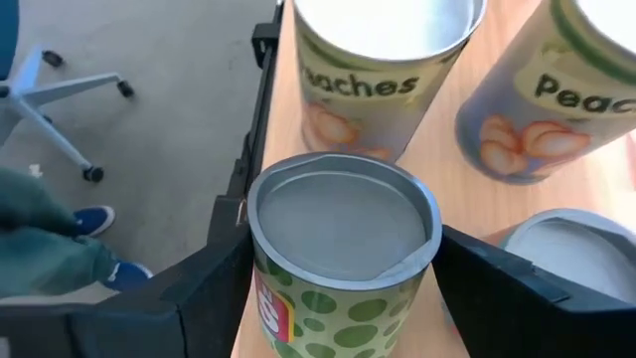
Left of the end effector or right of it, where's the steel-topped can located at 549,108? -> Right.
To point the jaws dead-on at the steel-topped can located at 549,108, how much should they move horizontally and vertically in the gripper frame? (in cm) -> 8.6 centimeters right and 3.7 centimeters up.
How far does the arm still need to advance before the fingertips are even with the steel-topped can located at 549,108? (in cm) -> 3.9 centimeters.
